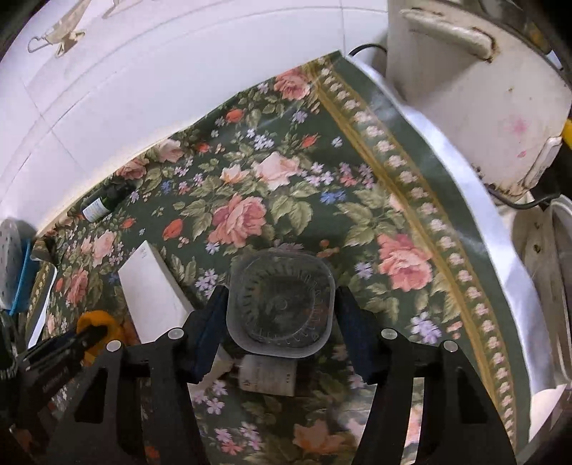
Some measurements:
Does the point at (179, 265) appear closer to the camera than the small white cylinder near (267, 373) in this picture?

no

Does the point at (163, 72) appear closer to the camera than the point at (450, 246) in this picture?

no

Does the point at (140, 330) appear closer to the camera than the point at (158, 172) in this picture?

yes

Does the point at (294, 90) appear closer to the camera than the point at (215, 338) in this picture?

no

